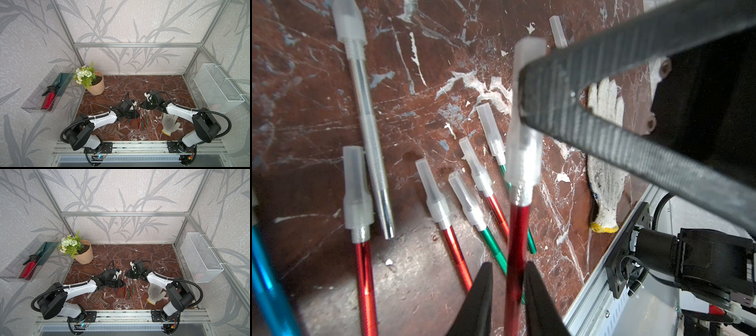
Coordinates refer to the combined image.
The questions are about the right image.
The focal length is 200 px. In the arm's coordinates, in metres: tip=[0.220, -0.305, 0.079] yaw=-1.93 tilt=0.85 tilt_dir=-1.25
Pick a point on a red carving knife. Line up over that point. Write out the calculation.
Red carving knife: at (515, 243)
Where the gripper would land: (453, 238)
Offset right in the picture ≈ -0.012 m, after correcting for the viewing angle (in raw pixels, the point is right of the landing spot)
Offset up in the picture ≈ 0.021 m, after correcting for the viewing angle (in raw pixels, the point is below the landing spot)
Picture right, in the arm's axes = (cos(yaw), sin(yaw)) = (cos(-1.93), sin(-1.93)) = (-0.352, -0.936)
Picture up, in the arm's axes = (-sin(yaw), cos(yaw)) = (0.936, -0.352)
Move = offset right * picture right + offset up * picture up = -0.012 * (-0.352, -0.936) + 0.021 * (0.936, -0.352) = (0.024, 0.004) m
Target = tip + move = (0.220, -0.305) + (0.024, 0.004) = (0.244, -0.301) m
Distance to move = sqrt(0.024^2 + 0.004^2) = 0.024 m
Lined up already (within 0.02 m)? 0.024 >= 0.02, so no
